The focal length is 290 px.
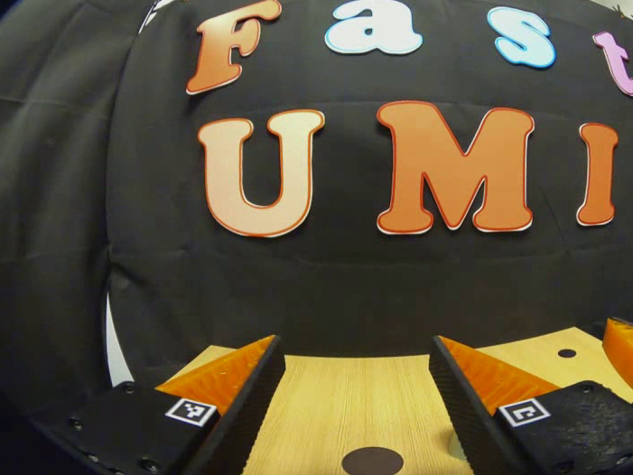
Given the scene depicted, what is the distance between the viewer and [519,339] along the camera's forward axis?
0.617m

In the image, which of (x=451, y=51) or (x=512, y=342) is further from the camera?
(x=512, y=342)

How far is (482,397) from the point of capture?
79 mm

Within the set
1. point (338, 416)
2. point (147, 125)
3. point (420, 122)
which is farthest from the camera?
point (147, 125)

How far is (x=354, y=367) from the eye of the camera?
677mm

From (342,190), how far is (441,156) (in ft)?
0.772

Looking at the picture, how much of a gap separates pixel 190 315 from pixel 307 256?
41.0 cm

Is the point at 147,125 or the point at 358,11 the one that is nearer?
the point at 358,11

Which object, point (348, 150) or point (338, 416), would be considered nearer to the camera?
point (338, 416)

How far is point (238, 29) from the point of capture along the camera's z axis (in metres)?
0.607

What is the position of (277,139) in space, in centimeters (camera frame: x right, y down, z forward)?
(-9.6, -25.6, 63.6)

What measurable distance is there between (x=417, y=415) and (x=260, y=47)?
104.6cm

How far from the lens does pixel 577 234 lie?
0.527 m

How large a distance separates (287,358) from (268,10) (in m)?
1.123

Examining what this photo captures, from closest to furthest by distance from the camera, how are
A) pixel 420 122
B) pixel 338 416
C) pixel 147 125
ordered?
pixel 338 416 → pixel 420 122 → pixel 147 125

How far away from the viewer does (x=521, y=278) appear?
22.84 inches

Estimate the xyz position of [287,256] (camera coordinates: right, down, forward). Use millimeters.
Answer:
(-69, 53, 681)

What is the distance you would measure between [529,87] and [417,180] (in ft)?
1.425

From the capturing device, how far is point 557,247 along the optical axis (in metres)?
0.546

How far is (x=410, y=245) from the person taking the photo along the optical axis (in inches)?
24.58

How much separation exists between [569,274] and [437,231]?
1.400ft

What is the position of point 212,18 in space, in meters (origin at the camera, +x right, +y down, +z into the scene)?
(-0.366, -0.748, 0.605)

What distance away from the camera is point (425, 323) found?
655 millimetres
